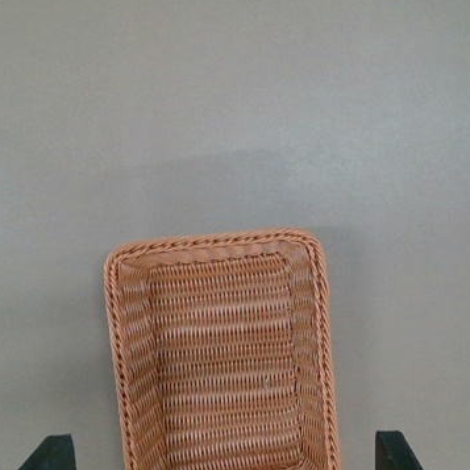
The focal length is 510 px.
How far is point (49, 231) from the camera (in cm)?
61.4
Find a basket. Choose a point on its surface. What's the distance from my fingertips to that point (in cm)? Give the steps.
Where the fingertips would meet: pixel (226, 441), depth ≈ 16.4 cm
Basket: pixel (220, 320), depth ≈ 61.5 cm
Ahead = object depth - fingertip depth = 61.5 - 16.4 = 45.1 cm
Right of the fingertips ≈ -3.7 cm
Down from the fingertips ≈ 1.8 cm
Total distance = sqrt(ahead^2 + right^2 + down^2) = sqrt(45.1^2 + (-3.7)^2 + 1.8^2) = 45.3 cm
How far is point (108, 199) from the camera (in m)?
0.61
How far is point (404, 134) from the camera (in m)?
0.60
